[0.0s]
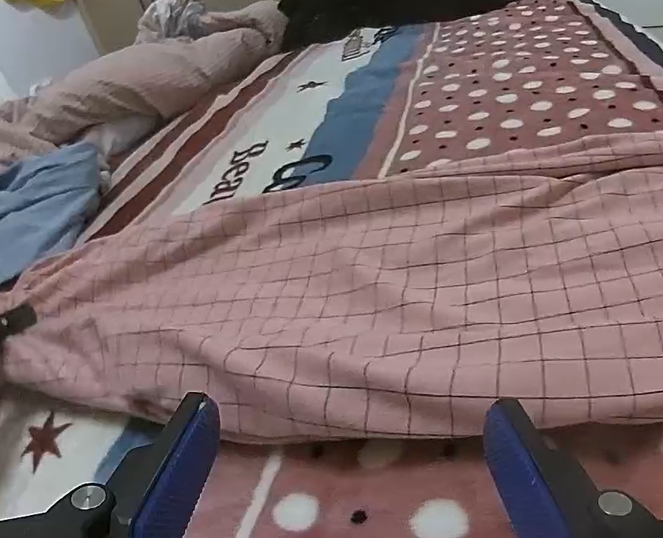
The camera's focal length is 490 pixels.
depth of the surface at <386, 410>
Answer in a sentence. The camera is 7.0 inches from the surface at <386, 410>.
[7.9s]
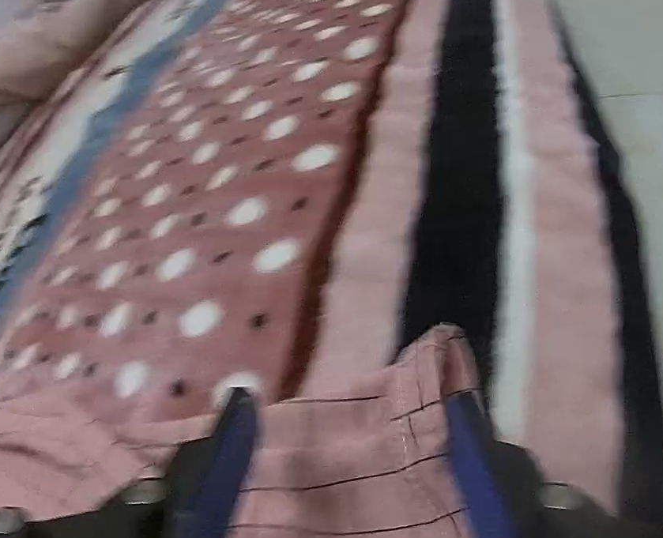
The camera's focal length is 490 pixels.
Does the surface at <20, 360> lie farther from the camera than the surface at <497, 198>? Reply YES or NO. YES.
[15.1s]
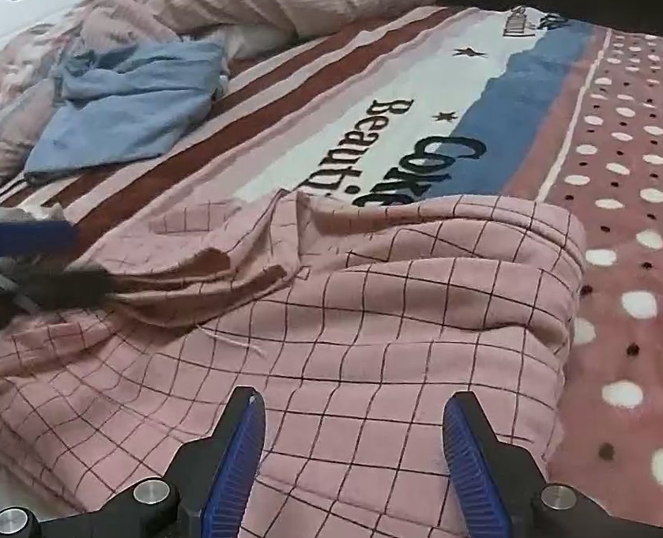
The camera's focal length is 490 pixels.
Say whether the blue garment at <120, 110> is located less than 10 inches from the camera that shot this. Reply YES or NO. NO.
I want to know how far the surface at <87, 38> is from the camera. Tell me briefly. 30.2 inches, roughly.
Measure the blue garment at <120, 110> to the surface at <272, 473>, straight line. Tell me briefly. Approximately 22.8 inches.
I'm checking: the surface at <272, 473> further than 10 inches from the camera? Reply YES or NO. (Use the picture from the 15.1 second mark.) NO.
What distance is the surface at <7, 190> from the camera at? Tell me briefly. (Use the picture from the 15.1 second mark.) Roughly 26.1 inches from the viewpoint.
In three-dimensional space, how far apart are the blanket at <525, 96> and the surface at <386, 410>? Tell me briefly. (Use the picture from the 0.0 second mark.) Roughly 14.2 inches.
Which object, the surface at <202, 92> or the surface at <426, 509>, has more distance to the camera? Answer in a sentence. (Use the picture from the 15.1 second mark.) The surface at <202, 92> is more distant.
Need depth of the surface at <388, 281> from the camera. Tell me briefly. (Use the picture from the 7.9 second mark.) Looks like 6.7 inches.
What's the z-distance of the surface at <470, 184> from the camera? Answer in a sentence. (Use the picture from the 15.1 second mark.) The camera is 13.5 inches from the surface at <470, 184>.
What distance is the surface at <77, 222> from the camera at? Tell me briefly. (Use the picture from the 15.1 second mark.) Roughly 17.6 inches from the viewpoint.
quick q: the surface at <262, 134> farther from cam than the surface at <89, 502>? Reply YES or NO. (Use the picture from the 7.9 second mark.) YES.
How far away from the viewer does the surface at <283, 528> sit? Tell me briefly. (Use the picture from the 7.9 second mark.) Estimated at 4.7 inches.
